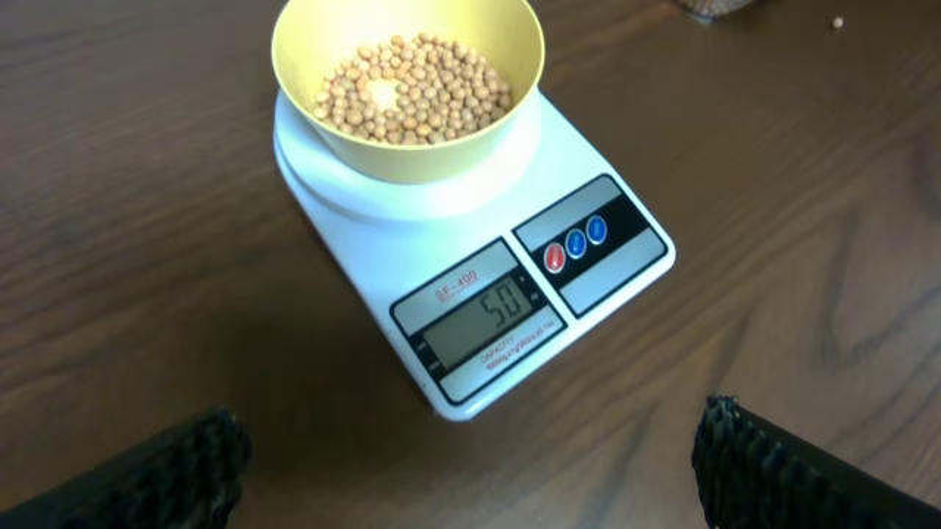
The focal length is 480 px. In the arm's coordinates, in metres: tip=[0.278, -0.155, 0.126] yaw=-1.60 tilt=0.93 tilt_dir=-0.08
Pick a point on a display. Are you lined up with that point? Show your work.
Display: at (488, 315)
Going straight down, the gripper lands at: (449, 474)
Offset right in the image: about 0.016 m
Offset up in the image: about 0.068 m
Image right, in the arm's axes = (cos(yaw), sin(yaw)) = (cos(-1.60), sin(-1.60)) = (-0.029, -1.000)
Image up, in the arm's axes = (-sin(yaw), cos(yaw)) = (1.000, -0.029)
Move = offset right * image right + offset up * image up = 0.016 * (-0.029, -1.000) + 0.068 * (1.000, -0.029) = (0.068, -0.018) m
Target = tip + move = (0.278, -0.155) + (0.068, -0.018) = (0.346, -0.173) m
Length of the move = sqrt(0.068^2 + (-0.018)^2) = 0.070 m
Lined up (within 0.02 m)? 0.070 >= 0.02, so no
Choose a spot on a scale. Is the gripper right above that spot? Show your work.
Scale: at (494, 256)
Going straight down, the gripper lands at: (449, 474)
Offset right in the image: about 0.018 m
Offset up in the image: about 0.098 m
Image right, in the arm's axes = (cos(yaw), sin(yaw)) = (cos(-1.60), sin(-1.60)) = (-0.029, -1.000)
Image up, in the arm's axes = (-sin(yaw), cos(yaw)) = (1.000, -0.029)
Move = offset right * image right + offset up * image up = 0.018 * (-0.029, -1.000) + 0.098 * (1.000, -0.029) = (0.097, -0.021) m
Target = tip + move = (0.278, -0.155) + (0.097, -0.021) = (0.375, -0.176) m
Length of the move = sqrt(0.097^2 + (-0.021)^2) = 0.099 m
Lined up (within 0.02 m)? 0.099 >= 0.02, so no
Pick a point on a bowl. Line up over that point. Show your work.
Bowl: at (325, 28)
Going straight down, the gripper lands at: (449, 474)
Offset right in the image: about -0.069 m
Offset up in the image: about 0.193 m
Image right, in the arm's axes = (cos(yaw), sin(yaw)) = (cos(-1.60), sin(-1.60)) = (-0.029, -1.000)
Image up, in the arm's axes = (-sin(yaw), cos(yaw)) = (1.000, -0.029)
Move = offset right * image right + offset up * image up = -0.069 * (-0.029, -1.000) + 0.193 * (1.000, -0.029) = (0.195, 0.063) m
Target = tip + move = (0.278, -0.155) + (0.195, 0.063) = (0.473, -0.092) m
Length of the move = sqrt(0.195^2 + 0.063^2) = 0.205 m
Lined up before moving (within 0.02 m)? 0.205 >= 0.02, so no
